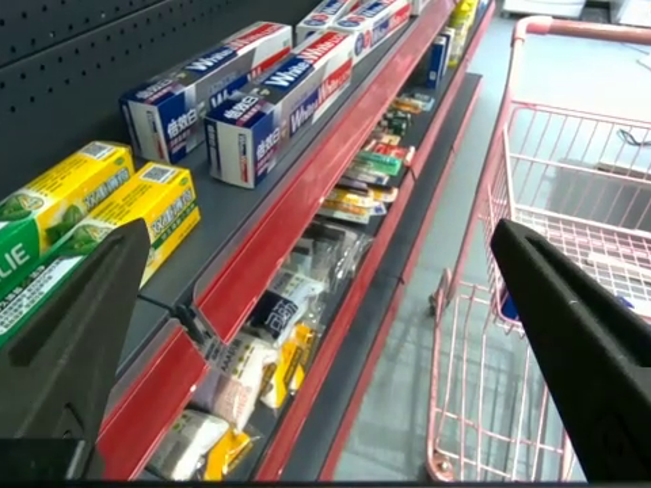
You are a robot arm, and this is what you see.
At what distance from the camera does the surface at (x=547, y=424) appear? 1207 millimetres.
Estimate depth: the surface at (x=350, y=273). 855 millimetres.
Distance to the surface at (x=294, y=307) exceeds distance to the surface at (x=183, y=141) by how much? 286 millimetres.
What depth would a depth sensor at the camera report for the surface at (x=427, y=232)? 1528 millimetres.
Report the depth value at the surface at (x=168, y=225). 288 millimetres.
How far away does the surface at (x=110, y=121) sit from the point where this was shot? 514 millimetres.
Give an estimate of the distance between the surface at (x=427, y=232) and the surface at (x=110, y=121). 1180 millimetres.
